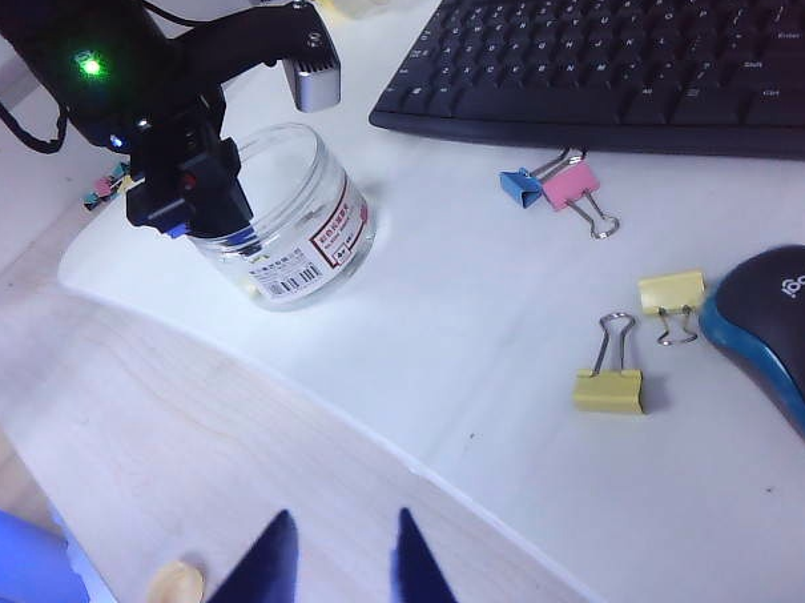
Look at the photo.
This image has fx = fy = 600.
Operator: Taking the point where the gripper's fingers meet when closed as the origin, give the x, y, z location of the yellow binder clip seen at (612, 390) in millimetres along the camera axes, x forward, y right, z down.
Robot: 144, 91, 6
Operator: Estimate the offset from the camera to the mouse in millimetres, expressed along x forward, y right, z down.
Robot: 207, 122, 11
